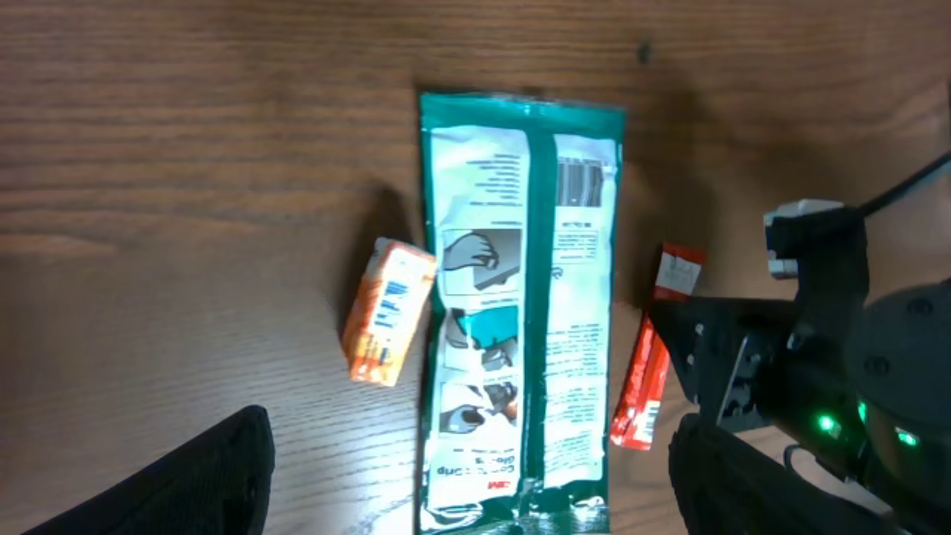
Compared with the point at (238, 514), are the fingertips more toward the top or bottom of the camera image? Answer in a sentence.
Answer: The fingertips are nearer the top of the camera image than the point at (238, 514).
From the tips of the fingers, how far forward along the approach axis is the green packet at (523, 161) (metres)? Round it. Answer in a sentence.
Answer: In the pointing direction, the distance still to close between the jaws and the green packet at (523, 161) is 0.22 m.
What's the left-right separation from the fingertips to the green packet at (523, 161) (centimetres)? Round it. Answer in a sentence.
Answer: Lining my fingers up with the green packet at (523, 161) takes a sideways move of 3 cm right.
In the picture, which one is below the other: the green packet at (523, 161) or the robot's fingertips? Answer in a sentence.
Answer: In the picture, the robot's fingertips are below the green packet at (523, 161).
